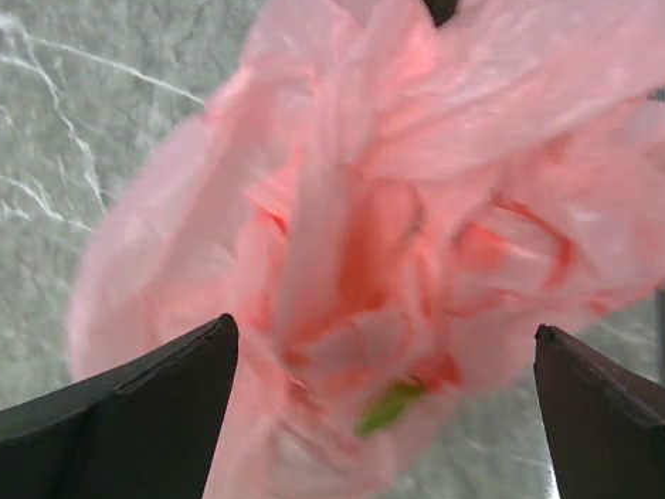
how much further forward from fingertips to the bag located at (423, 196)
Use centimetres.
5.4 centimetres ahead.
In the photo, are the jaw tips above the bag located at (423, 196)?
No.
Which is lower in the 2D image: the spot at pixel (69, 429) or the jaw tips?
The spot at pixel (69, 429) is lower in the 2D image.
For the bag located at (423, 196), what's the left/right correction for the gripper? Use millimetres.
Should be 11 millimetres to the right.
